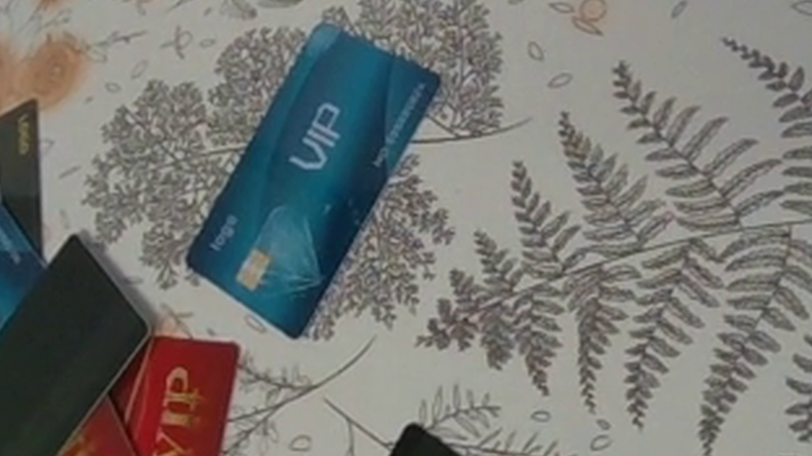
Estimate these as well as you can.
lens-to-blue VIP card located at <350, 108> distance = 0.332 m.
